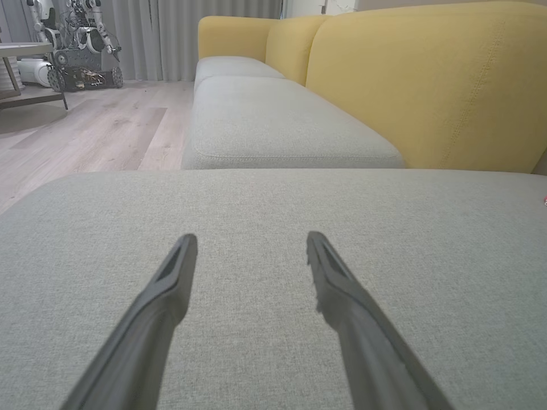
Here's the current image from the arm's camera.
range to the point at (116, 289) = 23.3 centimetres
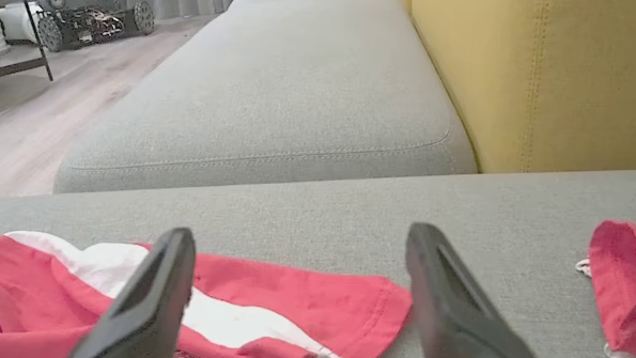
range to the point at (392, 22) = 117.1 centimetres
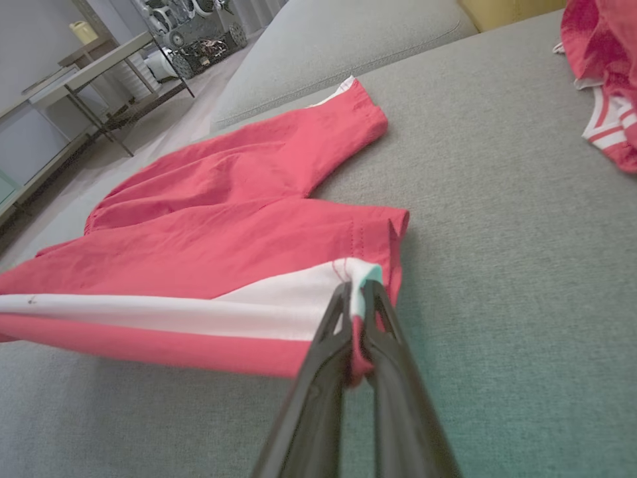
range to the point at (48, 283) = 22.7 centimetres
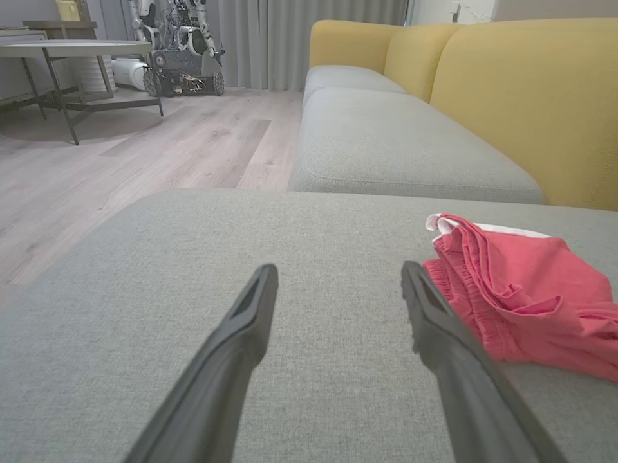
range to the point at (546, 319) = 16.5 centimetres
